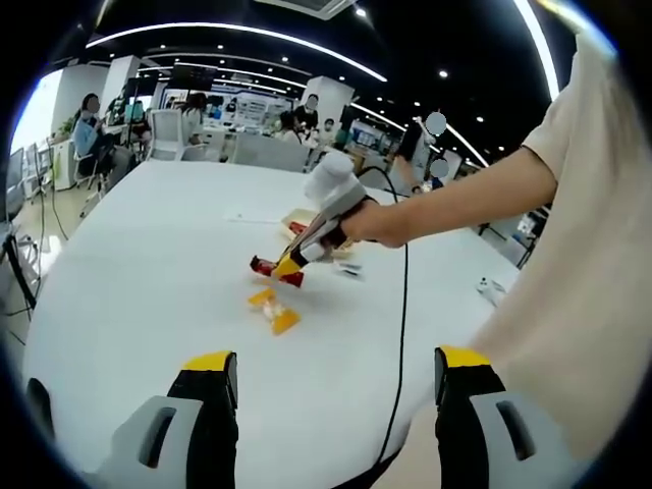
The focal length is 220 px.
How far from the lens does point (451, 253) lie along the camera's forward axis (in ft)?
2.898

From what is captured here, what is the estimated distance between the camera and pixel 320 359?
0.930 feet

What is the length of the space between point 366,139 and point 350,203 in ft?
19.129

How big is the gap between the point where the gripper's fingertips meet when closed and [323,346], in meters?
0.202

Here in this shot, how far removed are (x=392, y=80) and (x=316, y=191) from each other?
5.161 m

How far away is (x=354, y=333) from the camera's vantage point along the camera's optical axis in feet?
1.131

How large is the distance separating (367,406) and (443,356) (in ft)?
0.691

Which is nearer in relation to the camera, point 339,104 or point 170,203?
point 170,203

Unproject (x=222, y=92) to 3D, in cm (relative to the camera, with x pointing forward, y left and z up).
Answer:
(430.2, 309.8, 453.0)

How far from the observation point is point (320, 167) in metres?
0.257

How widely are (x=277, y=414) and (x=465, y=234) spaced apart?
158.8cm

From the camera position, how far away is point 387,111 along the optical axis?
16.026ft

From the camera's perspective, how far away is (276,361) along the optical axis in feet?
0.847

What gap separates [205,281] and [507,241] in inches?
228.40

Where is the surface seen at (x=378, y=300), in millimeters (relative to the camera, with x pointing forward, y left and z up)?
(441, -98, -101)

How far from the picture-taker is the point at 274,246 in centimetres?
48.3

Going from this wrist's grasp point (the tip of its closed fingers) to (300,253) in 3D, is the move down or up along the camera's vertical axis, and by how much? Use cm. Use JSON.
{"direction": "up", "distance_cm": 4.8}

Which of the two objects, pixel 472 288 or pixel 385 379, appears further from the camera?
pixel 472 288

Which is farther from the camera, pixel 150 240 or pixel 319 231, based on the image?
pixel 150 240

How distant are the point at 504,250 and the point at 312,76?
6636 millimetres

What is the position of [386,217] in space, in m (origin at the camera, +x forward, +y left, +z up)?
(0.278, -0.073, 0.045)

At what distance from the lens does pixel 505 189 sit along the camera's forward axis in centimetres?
19.7

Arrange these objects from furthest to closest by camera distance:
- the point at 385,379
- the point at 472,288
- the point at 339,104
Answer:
the point at 339,104 > the point at 472,288 > the point at 385,379

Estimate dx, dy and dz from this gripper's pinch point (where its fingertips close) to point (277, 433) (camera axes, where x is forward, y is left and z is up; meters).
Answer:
(0.049, 0.058, -0.154)

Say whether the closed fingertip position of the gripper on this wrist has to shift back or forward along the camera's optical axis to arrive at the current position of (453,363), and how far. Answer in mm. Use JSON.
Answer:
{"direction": "back", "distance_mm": 40}

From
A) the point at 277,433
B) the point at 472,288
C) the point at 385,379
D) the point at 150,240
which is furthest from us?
the point at 472,288

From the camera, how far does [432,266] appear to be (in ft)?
2.229
